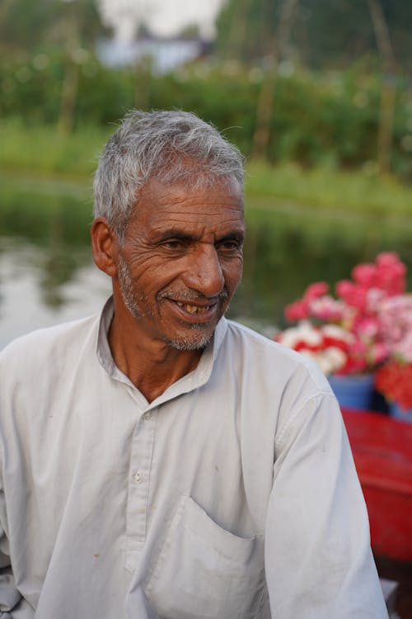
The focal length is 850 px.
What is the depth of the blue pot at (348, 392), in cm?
330.3
